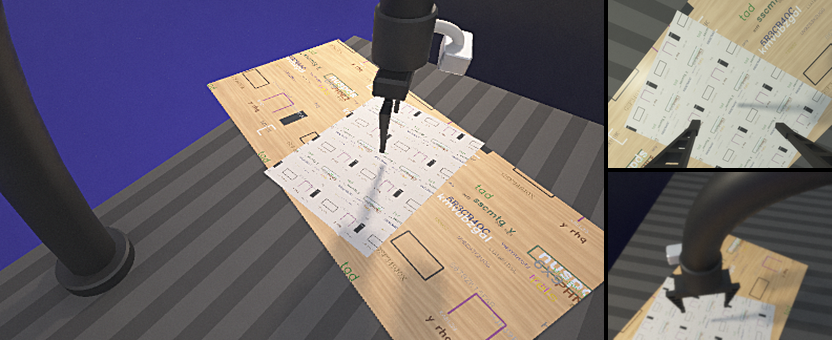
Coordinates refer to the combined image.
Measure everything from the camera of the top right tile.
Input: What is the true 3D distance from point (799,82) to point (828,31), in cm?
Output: 9.4 cm
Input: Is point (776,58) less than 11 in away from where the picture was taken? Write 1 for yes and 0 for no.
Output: 1
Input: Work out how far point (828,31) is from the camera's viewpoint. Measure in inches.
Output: 6.6 in
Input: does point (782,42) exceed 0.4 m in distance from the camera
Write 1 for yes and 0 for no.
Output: 0
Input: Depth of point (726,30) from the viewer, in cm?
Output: 16.2 cm
